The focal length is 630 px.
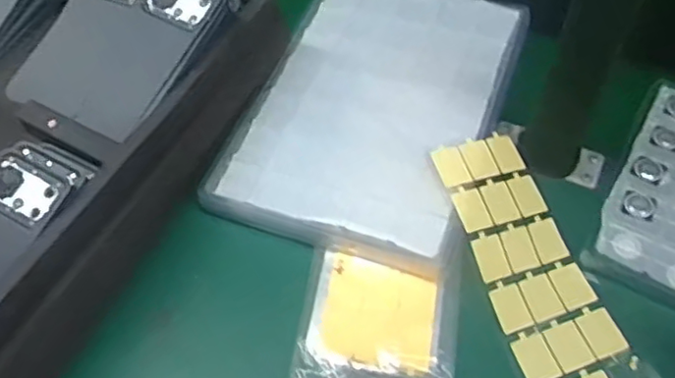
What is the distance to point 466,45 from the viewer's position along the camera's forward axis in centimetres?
62.7

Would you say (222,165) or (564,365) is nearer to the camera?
(564,365)

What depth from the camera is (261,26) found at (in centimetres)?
56.9

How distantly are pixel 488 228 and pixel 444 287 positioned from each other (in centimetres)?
6.3

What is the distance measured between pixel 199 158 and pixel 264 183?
0.202ft

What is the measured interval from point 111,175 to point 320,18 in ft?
0.976

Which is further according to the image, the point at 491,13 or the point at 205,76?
the point at 491,13

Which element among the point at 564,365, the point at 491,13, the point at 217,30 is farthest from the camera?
the point at 491,13

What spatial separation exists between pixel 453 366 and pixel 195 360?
21.4 centimetres

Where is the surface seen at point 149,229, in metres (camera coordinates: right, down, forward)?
(-0.161, 0.034, 0.539)

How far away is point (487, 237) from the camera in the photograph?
51.2 centimetres

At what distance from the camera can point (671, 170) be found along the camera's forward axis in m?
0.559

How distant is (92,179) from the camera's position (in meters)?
0.473

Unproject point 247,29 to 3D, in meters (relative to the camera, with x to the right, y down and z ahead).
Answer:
(-0.080, -0.141, 0.554)

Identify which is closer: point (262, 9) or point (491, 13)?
point (262, 9)

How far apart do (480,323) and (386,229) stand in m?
0.106

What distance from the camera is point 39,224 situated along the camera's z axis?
45.2 cm

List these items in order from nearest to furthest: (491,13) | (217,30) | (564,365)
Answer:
(564,365)
(217,30)
(491,13)

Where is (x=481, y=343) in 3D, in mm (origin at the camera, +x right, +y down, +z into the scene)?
(110, 118, 481)

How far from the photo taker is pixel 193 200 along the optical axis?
0.561 metres

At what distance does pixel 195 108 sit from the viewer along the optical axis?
1.749 feet

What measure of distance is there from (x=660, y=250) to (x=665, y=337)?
0.239ft

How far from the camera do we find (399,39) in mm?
640
